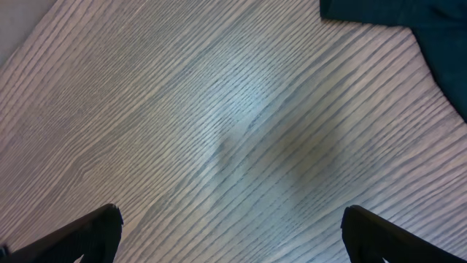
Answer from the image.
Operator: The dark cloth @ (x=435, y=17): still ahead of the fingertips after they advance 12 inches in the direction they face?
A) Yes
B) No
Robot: B
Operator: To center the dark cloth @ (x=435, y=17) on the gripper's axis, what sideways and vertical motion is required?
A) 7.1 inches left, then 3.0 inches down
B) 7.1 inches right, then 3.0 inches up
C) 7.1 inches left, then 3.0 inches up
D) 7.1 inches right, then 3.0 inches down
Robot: B
